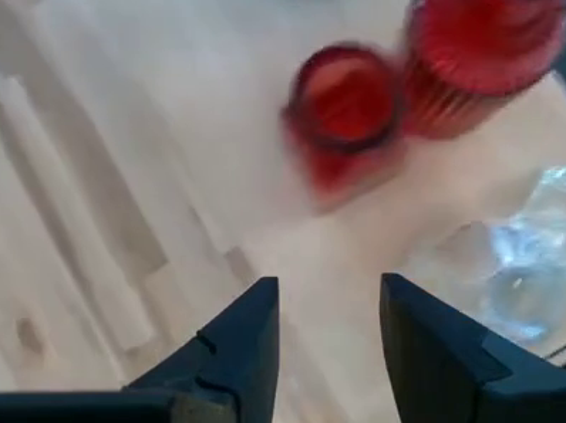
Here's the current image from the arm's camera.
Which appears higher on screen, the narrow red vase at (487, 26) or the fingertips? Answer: The narrow red vase at (487, 26)
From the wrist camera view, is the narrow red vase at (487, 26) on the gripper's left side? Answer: No
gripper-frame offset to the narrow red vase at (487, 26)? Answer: 2.1 inches right, 2.4 inches up and 2.6 inches forward
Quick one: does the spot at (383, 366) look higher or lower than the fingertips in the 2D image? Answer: Lower
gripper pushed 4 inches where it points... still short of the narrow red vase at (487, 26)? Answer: No
